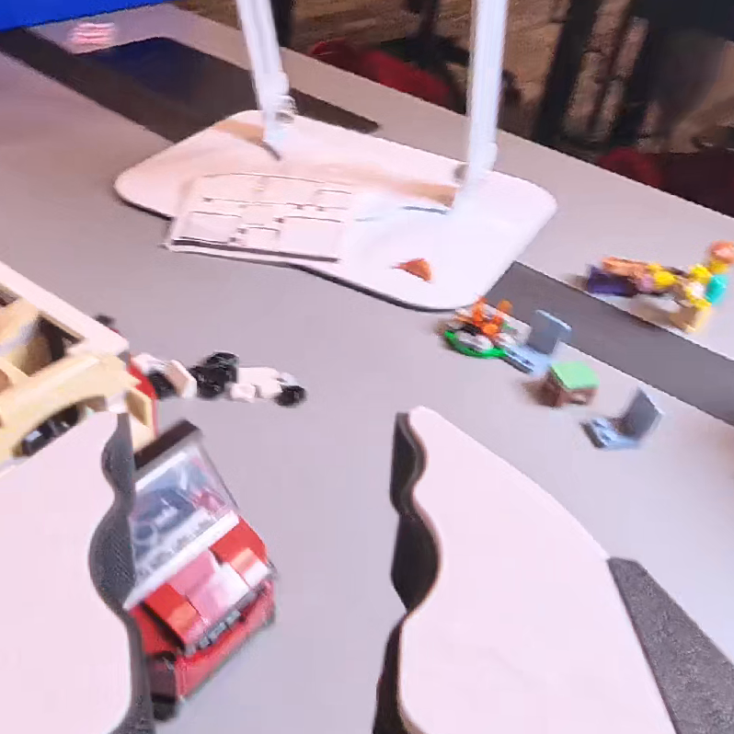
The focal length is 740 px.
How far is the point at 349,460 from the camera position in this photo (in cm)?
28.4

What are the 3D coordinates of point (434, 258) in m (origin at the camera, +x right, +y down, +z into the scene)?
(0.032, -0.053, 0.407)

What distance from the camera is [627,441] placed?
310mm

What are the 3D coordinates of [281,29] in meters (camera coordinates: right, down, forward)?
(-0.287, -1.020, 2.444)

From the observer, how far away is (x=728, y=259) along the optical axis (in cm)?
36.7

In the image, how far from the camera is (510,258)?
417mm

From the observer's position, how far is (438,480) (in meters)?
0.108

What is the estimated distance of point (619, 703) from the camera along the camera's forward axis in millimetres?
74

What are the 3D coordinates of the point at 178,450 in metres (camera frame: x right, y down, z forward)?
(-0.052, 0.023, 0.194)

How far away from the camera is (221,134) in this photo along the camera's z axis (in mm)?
506

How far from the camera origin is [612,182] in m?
0.520

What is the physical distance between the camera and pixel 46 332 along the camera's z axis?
0.227 meters
